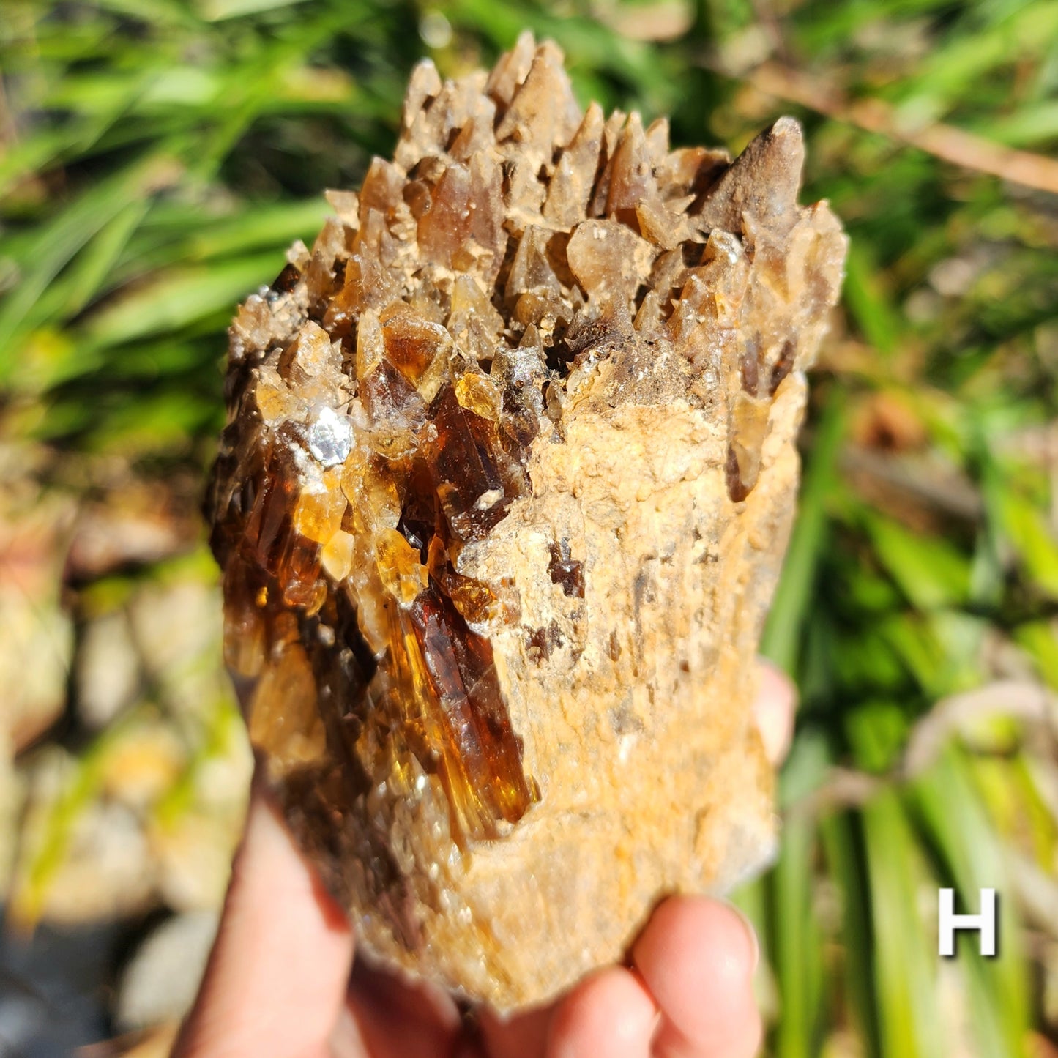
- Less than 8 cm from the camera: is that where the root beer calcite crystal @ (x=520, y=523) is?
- no
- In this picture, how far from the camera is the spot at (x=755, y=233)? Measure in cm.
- around 19.4 cm
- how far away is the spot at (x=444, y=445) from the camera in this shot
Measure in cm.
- around 18.5 cm
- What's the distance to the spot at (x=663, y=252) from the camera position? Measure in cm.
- around 19.4 cm
